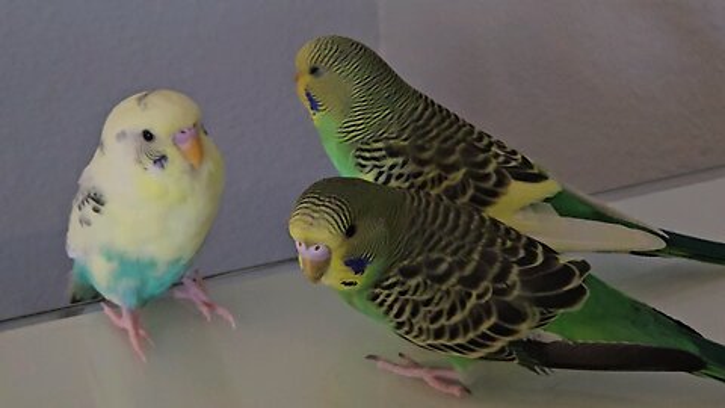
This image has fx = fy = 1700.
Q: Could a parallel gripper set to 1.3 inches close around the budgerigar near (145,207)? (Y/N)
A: N
